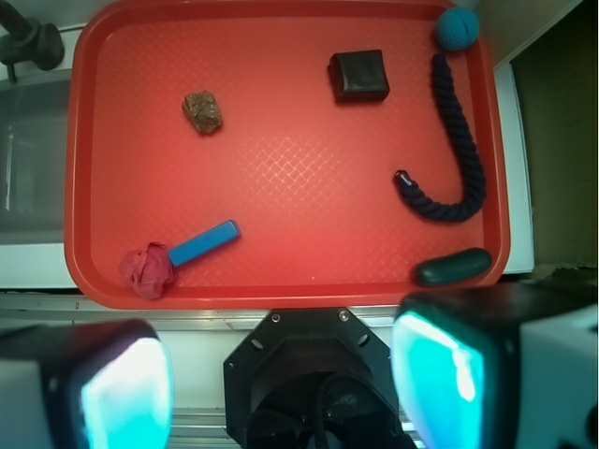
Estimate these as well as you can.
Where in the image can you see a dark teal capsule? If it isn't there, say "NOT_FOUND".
(454,267)
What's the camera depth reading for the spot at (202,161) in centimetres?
29.3
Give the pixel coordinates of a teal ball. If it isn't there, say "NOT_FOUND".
(458,29)
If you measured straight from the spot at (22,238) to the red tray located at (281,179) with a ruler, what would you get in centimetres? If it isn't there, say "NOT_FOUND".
26.3
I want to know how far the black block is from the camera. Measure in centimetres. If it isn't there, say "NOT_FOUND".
28.0
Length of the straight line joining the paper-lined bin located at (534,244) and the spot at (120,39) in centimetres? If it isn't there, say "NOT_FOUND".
NOT_FOUND
